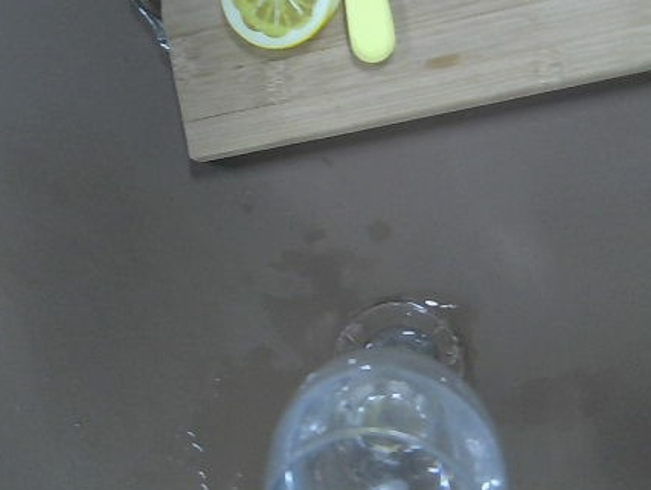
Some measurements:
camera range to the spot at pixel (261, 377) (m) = 0.39
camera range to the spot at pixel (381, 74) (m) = 0.35
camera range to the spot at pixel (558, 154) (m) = 0.36
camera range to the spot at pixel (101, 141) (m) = 0.39
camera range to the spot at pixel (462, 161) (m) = 0.37
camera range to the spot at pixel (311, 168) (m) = 0.38
